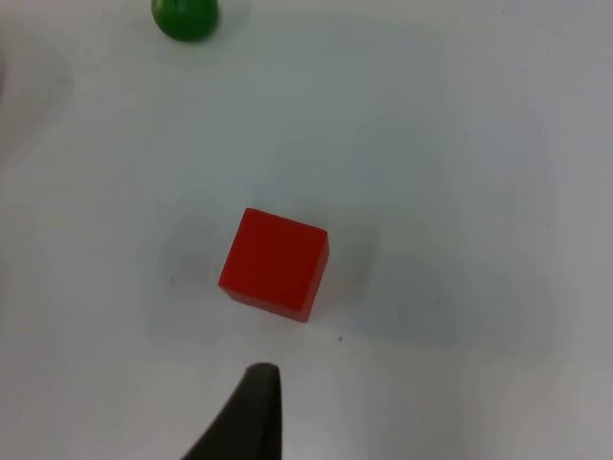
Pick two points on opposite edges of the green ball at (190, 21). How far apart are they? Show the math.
Real size ≈ 4.2 cm
Edges: (155, 21), (217, 21)
Apparent size = 217 - 155 = 62 px
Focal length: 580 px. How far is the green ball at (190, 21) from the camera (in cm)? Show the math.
Depth = focal length · real size / apparent size = 580 · 4.2 / 62 = 39.3 cm
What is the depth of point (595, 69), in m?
0.40
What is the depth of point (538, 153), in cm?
38.6
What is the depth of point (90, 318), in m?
0.37
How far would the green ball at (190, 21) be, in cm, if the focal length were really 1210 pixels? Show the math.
Depth = focal length · real size / apparent size = 1210 · 4.2 / 62 = 82.0 cm
